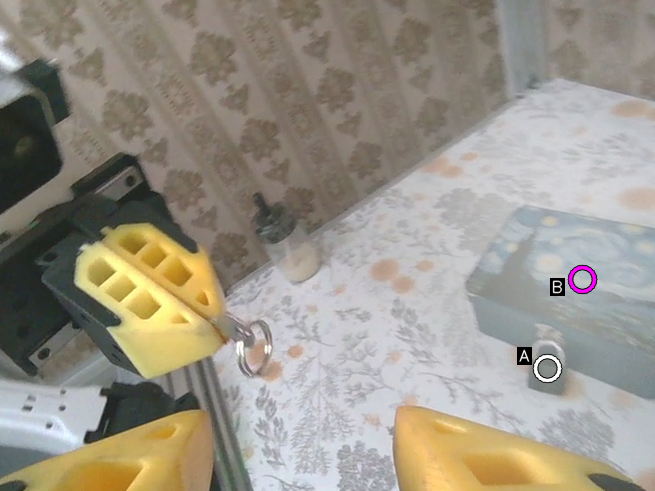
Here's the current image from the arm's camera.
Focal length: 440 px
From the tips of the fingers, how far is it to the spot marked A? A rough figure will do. Approximately 39 centimetres
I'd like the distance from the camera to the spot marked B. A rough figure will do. Approximately 39 centimetres
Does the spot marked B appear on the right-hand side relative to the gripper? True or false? True
